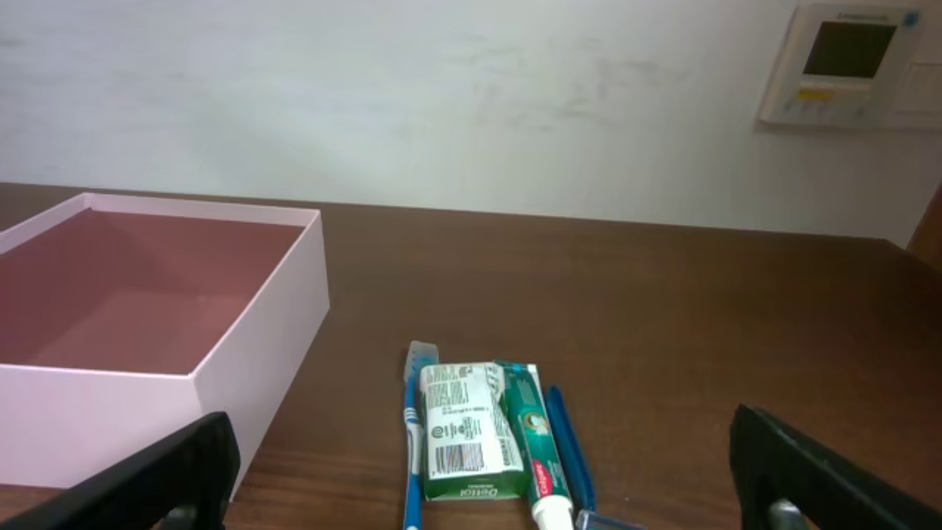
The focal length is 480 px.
<question>Horizontal and vertical move so the jaws point at the green packet?
a) right by 0.1in, up by 5.2in
b) right by 0.1in, down by 5.2in</question>
<answer>b)</answer>
